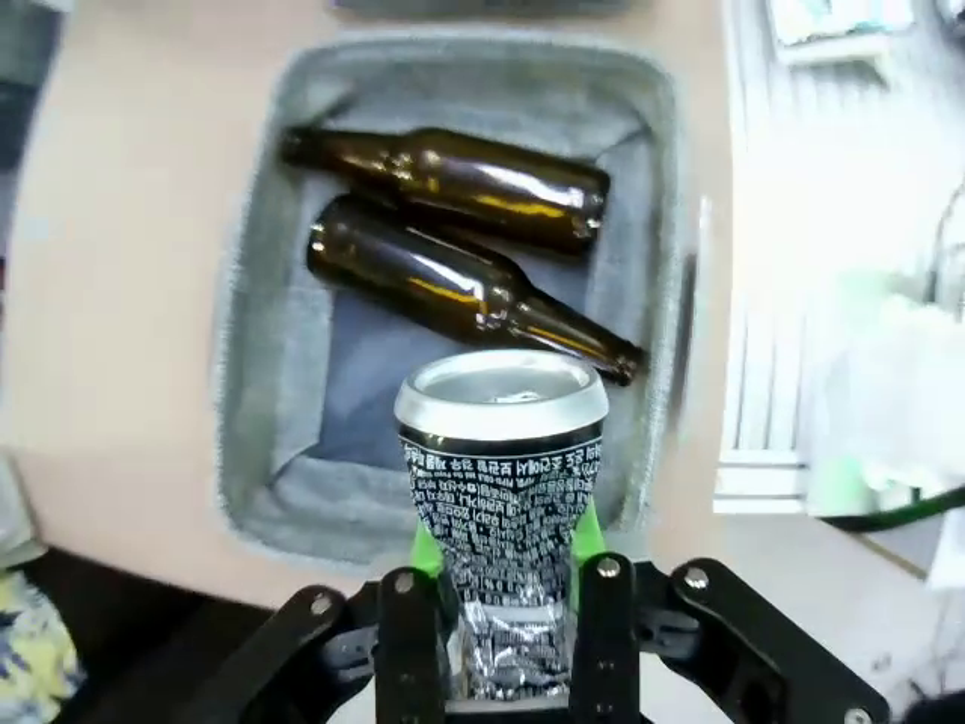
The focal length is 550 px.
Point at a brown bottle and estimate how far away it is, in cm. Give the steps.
Location: (468, 293)
Edges: (313, 229), (640, 363)
Apparent size = √((640 − 313)² + (363 − 229)²) = 353 px
Real size ≈ 20.3 cm
Distance from the camera = focal length × real size ÷ apparent size = 550 × 20.3 ÷ 353 = 31.6 cm
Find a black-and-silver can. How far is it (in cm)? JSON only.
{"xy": [501, 426], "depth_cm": 10.7}
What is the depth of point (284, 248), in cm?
31.2
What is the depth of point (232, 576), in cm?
36.1
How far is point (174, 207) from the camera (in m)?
0.348
